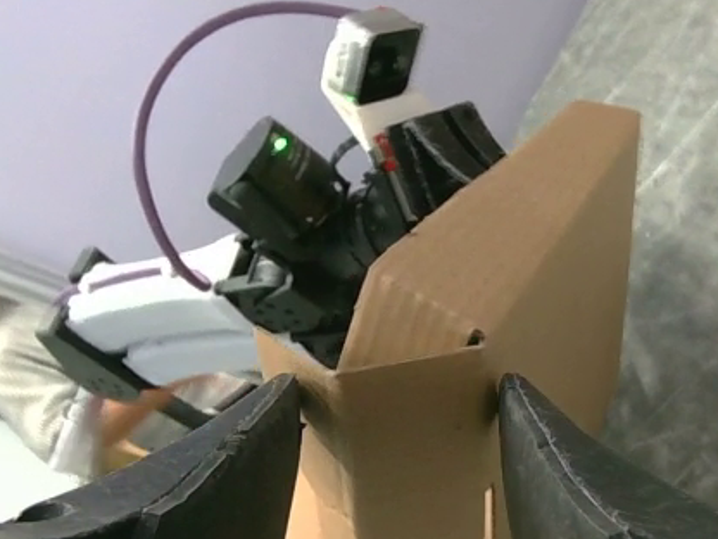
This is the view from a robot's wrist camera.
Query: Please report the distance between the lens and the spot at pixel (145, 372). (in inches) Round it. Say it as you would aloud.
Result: twenty-five inches
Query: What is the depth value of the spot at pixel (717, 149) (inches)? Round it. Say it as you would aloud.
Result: fifteen inches
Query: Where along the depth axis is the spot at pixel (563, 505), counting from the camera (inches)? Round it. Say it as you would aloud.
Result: three inches
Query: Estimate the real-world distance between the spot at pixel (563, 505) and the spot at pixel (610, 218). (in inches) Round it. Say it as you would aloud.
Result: seven inches
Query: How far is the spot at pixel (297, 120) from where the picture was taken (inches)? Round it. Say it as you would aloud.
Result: thirty inches
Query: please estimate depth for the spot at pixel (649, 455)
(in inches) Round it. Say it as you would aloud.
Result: thirteen inches
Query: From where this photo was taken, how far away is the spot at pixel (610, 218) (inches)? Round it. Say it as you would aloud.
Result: ten inches
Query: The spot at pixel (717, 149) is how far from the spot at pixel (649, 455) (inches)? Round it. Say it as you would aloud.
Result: seven inches
